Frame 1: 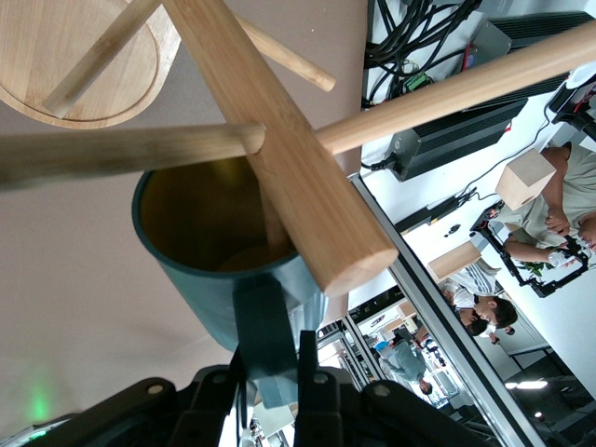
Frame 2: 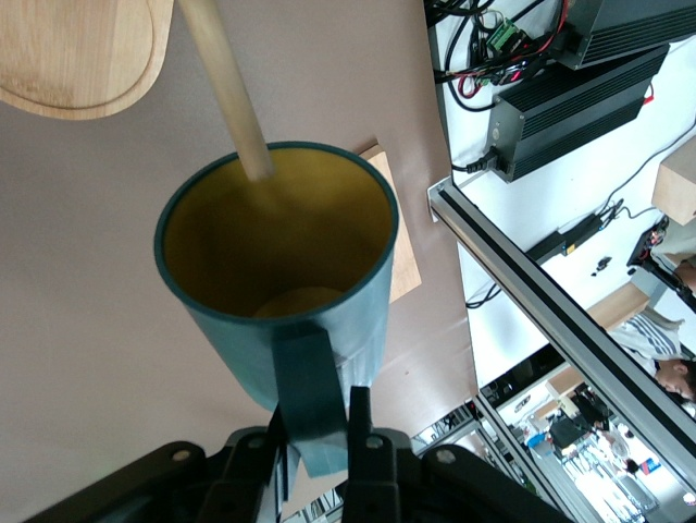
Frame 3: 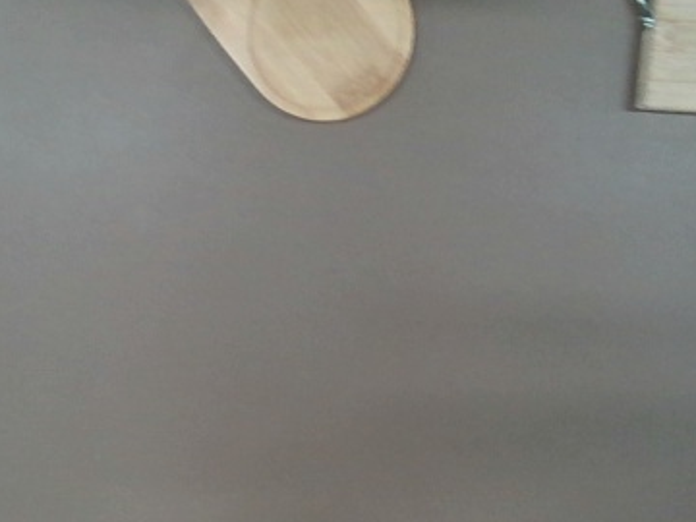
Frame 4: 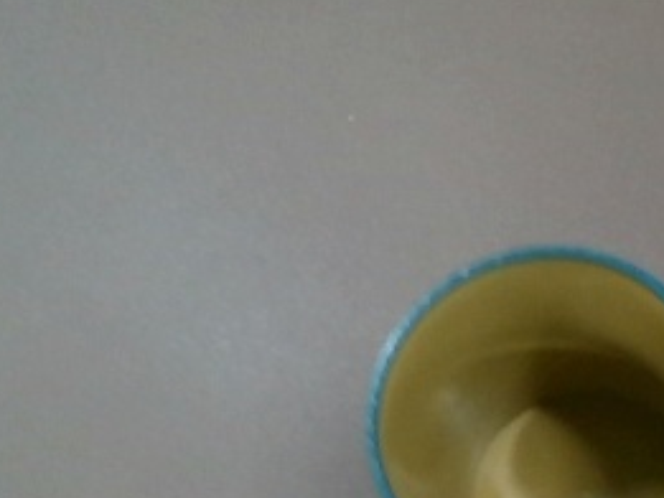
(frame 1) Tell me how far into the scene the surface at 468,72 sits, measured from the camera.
about 0.104 meters
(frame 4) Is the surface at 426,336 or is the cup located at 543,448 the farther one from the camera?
the cup located at 543,448
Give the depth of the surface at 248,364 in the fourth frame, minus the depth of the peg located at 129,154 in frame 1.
0.288 meters
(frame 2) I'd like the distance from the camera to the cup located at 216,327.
about 0.123 meters
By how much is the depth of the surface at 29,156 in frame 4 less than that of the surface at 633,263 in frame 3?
0.186 meters
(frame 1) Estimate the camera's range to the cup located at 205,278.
about 0.119 meters
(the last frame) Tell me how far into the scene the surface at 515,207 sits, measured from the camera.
about 0.360 meters
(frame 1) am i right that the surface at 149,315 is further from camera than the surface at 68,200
yes
